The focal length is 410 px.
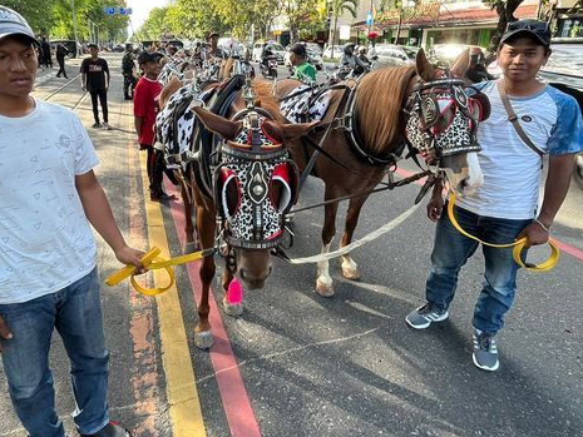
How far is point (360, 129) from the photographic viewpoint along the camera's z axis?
324 cm

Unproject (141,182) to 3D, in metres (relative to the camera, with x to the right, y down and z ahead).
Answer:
(-2.31, -0.56, 6.11)

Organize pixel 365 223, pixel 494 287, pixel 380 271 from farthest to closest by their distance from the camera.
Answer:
pixel 365 223
pixel 380 271
pixel 494 287

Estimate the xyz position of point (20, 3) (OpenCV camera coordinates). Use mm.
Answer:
(-12624, -10047, 17718)

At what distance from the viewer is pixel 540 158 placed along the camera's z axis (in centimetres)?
257

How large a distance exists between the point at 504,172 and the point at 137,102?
458 centimetres

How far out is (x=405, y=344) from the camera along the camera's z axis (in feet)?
10.2

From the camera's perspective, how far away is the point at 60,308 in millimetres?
1791

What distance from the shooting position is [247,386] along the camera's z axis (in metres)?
2.63

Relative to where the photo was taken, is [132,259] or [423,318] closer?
[132,259]

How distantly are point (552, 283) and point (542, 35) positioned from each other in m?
2.60

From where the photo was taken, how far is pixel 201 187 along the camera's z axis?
2.73 metres

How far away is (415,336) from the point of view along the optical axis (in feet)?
10.5

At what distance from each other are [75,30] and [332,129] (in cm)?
3894

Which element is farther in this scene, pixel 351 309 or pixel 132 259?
pixel 351 309

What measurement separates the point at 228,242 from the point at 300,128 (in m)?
0.67

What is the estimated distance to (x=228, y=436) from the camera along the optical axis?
228 centimetres

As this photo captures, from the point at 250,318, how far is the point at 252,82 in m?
1.82

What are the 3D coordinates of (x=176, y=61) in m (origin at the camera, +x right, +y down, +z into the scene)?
(-2.32, -3.13, 7.94)

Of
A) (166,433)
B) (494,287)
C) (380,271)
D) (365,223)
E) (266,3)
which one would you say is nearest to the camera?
(166,433)

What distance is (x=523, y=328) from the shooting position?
3.38 m

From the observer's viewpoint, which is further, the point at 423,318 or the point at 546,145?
the point at 423,318

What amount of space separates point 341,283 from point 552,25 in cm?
2141
